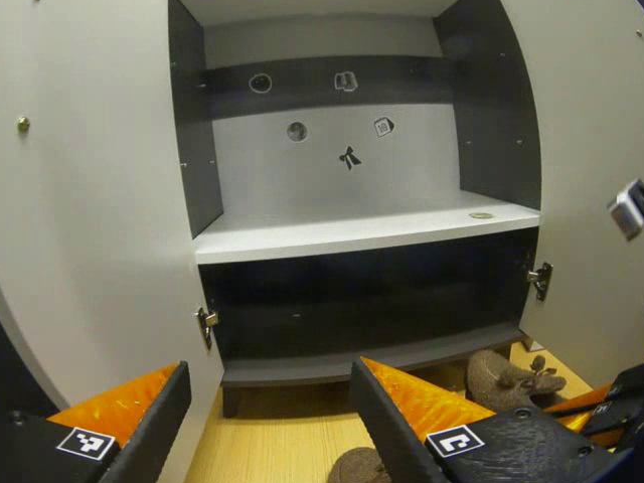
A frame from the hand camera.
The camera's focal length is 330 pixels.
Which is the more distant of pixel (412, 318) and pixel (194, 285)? Pixel (412, 318) is the more distant one.
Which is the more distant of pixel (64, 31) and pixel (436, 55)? Pixel (436, 55) is the more distant one.
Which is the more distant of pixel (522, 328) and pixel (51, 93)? Pixel (522, 328) is the more distant one.
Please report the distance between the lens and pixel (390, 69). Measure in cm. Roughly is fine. Around 54 cm.
